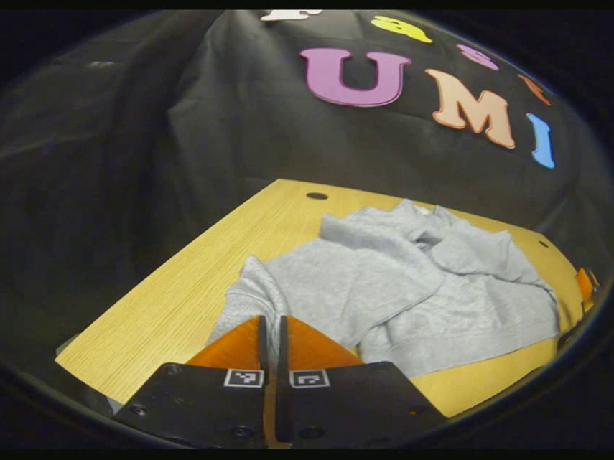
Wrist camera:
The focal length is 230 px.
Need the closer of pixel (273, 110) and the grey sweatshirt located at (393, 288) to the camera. the grey sweatshirt located at (393, 288)
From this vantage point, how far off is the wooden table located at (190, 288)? 23.2 centimetres
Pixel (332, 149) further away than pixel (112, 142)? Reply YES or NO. YES
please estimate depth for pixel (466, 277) 29.7 centimetres
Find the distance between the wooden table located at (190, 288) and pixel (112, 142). 52.8 centimetres
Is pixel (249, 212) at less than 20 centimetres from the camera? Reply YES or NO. NO
